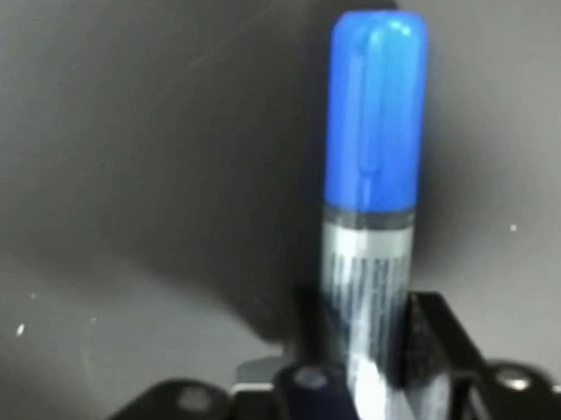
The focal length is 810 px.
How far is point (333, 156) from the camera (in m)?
0.154
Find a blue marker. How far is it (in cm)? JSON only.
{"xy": [379, 36], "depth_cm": 14.4}
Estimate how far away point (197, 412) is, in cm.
11.7
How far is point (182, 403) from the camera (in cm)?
11.8
